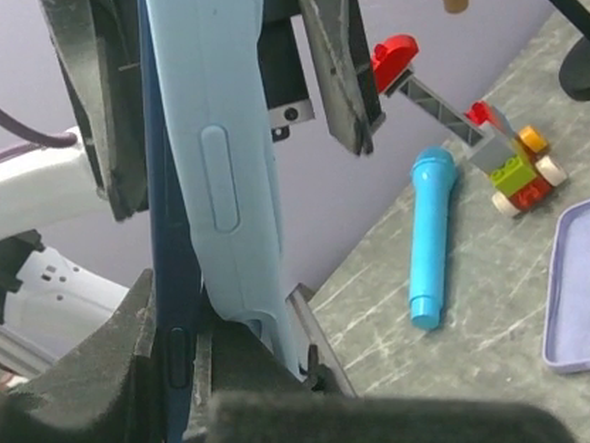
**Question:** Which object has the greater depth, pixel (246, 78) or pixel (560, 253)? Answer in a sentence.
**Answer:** Checking pixel (246, 78) against pixel (560, 253), the farther from the camera turns out to be pixel (560, 253).

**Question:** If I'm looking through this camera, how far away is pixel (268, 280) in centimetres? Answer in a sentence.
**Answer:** Looking through the camera, pixel (268, 280) is about 10.3 cm away.

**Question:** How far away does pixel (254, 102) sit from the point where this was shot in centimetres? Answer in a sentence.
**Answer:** The estimated depth of pixel (254, 102) from the camera is 8.4 cm.

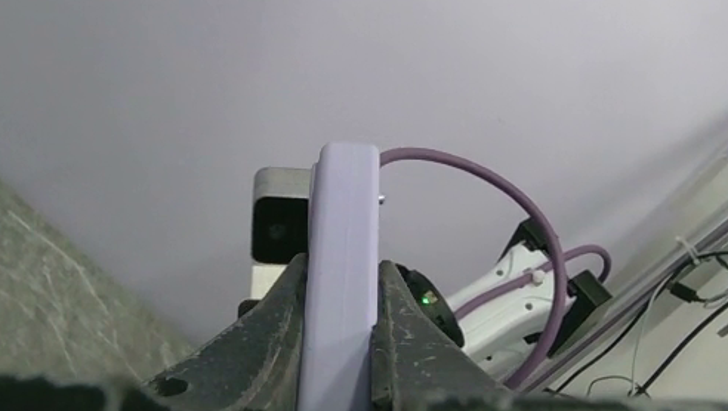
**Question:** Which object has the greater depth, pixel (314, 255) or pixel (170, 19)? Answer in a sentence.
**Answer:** Checking pixel (314, 255) against pixel (170, 19), the farther from the camera turns out to be pixel (170, 19).

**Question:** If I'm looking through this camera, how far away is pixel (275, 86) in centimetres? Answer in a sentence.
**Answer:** Looking through the camera, pixel (275, 86) is about 75.4 cm away.

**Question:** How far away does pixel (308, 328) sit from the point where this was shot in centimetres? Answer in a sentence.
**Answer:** The estimated depth of pixel (308, 328) from the camera is 10.4 cm.

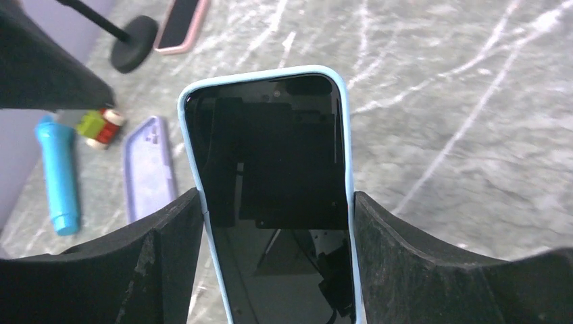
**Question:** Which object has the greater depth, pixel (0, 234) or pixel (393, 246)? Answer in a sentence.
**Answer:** Checking pixel (0, 234) against pixel (393, 246), the farther from the camera turns out to be pixel (0, 234).

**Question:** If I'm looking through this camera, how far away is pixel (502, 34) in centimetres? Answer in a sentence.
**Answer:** Looking through the camera, pixel (502, 34) is about 23.2 cm away.

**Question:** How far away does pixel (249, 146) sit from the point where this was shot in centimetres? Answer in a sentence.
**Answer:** The estimated depth of pixel (249, 146) from the camera is 13.4 cm.

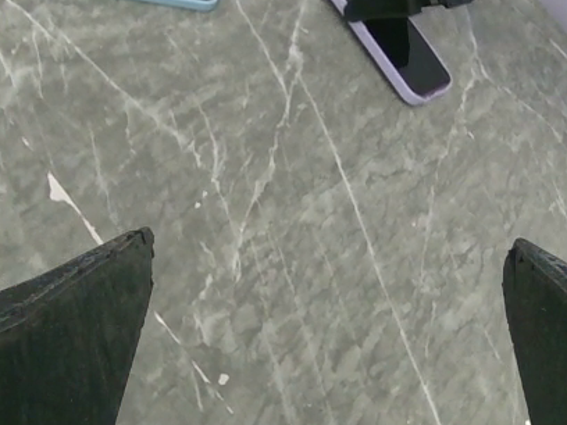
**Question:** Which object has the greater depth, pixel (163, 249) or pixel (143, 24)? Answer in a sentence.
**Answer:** Checking pixel (163, 249) against pixel (143, 24), the farther from the camera turns out to be pixel (143, 24).

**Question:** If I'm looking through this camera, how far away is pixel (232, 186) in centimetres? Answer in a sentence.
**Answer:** Looking through the camera, pixel (232, 186) is about 45.3 cm away.

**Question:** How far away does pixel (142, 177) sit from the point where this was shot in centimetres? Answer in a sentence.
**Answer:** The estimated depth of pixel (142, 177) from the camera is 43.2 cm.

